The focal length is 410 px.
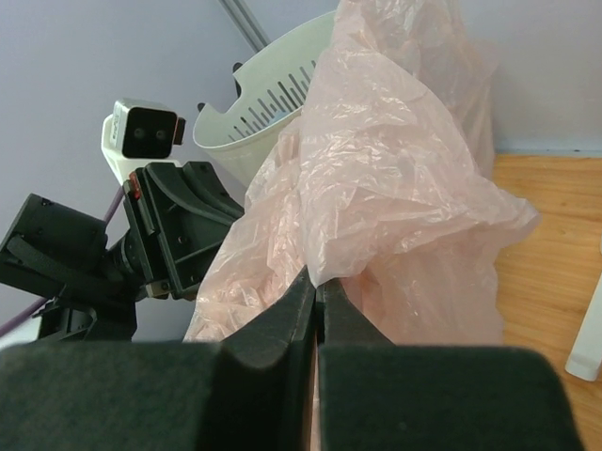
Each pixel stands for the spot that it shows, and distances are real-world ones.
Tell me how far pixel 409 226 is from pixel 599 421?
424 millimetres

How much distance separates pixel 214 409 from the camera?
1.47 inches

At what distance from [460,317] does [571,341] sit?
39.2cm

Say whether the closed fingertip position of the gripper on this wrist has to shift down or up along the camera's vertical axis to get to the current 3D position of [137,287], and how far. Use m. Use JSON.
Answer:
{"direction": "down", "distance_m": 0.035}

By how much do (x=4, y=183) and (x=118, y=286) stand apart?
1.403 feet

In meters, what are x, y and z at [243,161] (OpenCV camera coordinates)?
(-0.082, -0.094, 0.597)

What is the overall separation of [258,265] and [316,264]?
2.31 inches

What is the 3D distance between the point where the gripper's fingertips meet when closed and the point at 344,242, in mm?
29

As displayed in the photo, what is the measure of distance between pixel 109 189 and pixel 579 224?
759 mm

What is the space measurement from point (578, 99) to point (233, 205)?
549 mm

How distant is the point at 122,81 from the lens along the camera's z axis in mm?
729

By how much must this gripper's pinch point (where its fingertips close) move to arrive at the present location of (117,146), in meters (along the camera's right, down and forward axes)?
(-0.146, -0.079, 0.170)

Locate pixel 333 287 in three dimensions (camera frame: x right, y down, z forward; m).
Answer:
(0.010, 0.018, 0.119)

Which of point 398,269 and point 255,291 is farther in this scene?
point 255,291

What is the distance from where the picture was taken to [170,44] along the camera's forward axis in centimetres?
77.1

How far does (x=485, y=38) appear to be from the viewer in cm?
57.4

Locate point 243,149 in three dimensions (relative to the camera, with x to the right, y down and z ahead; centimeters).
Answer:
(-7.9, -10.6, 57.3)

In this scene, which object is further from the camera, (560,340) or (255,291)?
(560,340)

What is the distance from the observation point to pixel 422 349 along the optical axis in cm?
3.3

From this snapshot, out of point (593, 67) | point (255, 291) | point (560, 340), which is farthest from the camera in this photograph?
point (593, 67)

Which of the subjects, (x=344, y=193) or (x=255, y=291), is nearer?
(x=344, y=193)

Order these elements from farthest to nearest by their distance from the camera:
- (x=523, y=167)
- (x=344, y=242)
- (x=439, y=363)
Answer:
1. (x=523, y=167)
2. (x=344, y=242)
3. (x=439, y=363)

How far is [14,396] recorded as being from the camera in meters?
0.033

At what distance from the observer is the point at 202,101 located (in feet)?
2.709

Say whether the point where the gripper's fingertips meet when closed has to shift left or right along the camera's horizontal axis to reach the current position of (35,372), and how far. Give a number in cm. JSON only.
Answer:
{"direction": "left", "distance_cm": 2.8}

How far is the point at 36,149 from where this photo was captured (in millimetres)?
666

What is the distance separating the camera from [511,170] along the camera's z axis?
2.168 feet
